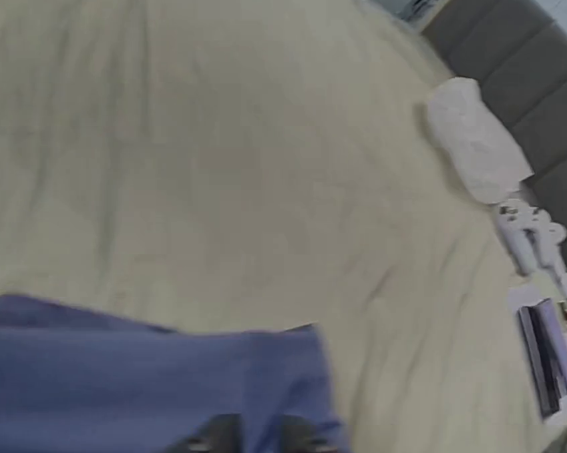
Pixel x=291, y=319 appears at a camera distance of 26.4 cm.
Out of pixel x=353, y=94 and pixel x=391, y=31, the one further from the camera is pixel x=391, y=31.
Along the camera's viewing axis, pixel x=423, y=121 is 63.5 cm out.
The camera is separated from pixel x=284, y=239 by 30.5 cm.
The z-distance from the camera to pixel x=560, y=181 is 73.4 cm.
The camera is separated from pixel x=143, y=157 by 27.4 cm.
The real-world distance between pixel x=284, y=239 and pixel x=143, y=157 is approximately 12.8 cm.
